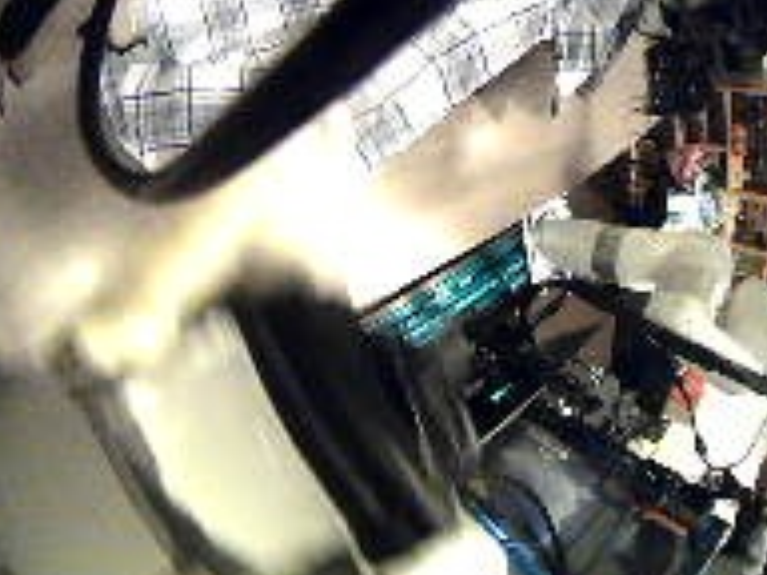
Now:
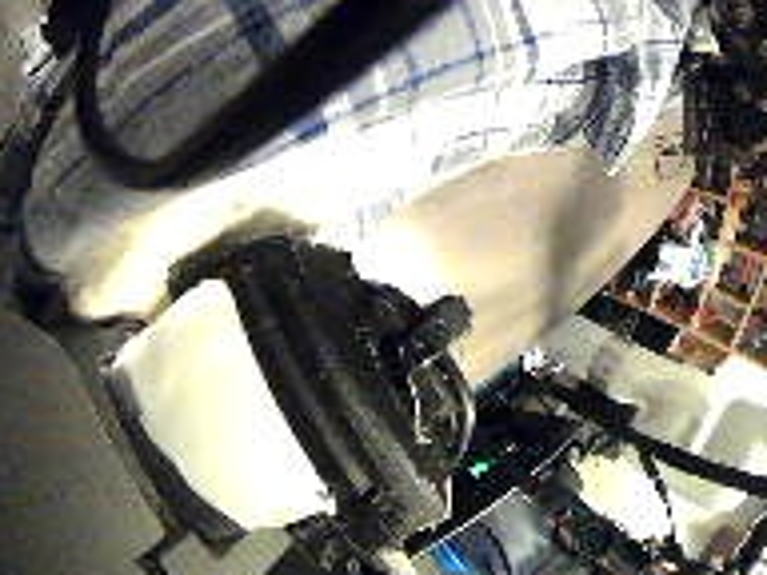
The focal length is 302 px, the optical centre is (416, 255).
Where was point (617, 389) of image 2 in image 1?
[625, 271]
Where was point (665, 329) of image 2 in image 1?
hidden
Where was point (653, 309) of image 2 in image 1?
hidden
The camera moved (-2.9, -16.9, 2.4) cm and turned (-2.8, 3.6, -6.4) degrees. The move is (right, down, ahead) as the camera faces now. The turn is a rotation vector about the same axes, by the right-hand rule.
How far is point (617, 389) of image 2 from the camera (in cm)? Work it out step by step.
Match in image 1: (625, 271)
Lens distortion: too large to triangulate
Depth by eye ≈ 38.5 cm
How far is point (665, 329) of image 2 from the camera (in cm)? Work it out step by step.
Match in image 1: hidden, so can't triangulate
Depth by eye ≈ 207.1 cm
